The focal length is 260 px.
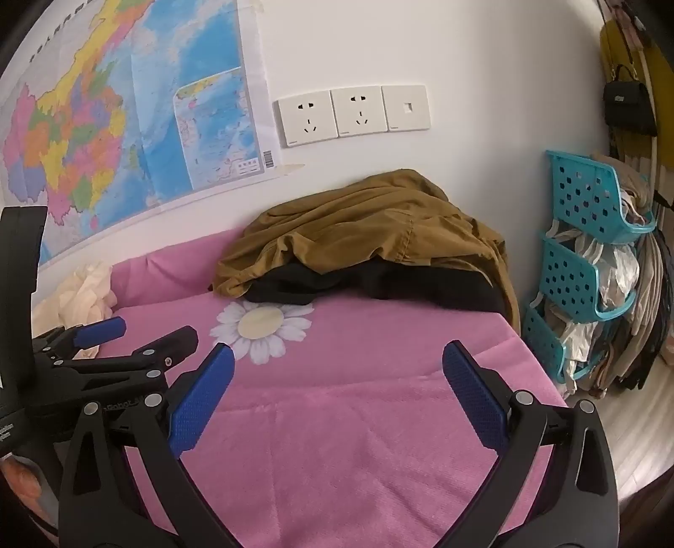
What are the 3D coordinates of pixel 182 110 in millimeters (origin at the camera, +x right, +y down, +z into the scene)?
(-260, -270, 316)

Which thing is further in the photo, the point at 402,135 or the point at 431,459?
the point at 402,135

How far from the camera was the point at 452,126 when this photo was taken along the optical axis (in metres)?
0.397

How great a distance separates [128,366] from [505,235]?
0.676 meters

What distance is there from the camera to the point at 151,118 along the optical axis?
0.306 meters

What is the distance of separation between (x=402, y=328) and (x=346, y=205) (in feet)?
0.687

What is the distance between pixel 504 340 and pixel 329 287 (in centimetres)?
21.6

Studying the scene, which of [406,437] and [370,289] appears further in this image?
[370,289]

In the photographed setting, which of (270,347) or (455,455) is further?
(270,347)

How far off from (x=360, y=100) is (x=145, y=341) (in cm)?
51.1

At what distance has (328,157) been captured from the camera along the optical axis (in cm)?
40.6

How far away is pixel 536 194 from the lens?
18.77 inches

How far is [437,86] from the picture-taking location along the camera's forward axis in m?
0.357

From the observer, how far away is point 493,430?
0.198 feet

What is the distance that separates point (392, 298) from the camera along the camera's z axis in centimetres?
31.2

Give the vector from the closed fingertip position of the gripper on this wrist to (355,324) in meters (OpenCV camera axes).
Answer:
(0.020, 0.024, 0.159)

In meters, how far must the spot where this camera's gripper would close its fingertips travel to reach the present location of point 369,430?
0.107

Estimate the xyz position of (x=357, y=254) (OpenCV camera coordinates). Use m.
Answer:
(0.023, -0.020, 0.307)

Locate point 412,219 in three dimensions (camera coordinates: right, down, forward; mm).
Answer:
(98, -68, 326)

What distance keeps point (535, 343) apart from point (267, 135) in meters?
0.845

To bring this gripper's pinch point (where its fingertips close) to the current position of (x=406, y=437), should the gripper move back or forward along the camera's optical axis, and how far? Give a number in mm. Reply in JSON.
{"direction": "forward", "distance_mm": 38}

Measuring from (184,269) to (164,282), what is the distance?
0.058 meters

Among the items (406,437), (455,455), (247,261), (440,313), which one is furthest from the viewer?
(247,261)

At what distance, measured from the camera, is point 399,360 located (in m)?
0.235

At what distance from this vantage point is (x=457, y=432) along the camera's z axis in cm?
15.8

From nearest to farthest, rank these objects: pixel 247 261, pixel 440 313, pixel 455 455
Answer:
pixel 455 455 → pixel 440 313 → pixel 247 261

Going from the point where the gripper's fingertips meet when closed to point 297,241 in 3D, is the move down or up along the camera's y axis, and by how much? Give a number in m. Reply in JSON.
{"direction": "up", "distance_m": 0.075}
